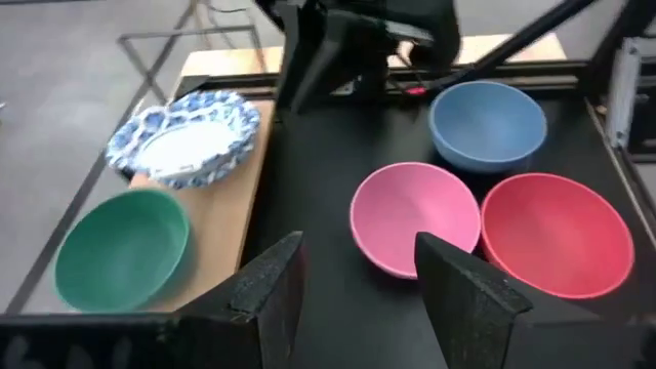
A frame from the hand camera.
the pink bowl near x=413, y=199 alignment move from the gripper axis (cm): 10.1 right and 11.3 down
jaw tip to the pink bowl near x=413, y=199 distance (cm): 35.6
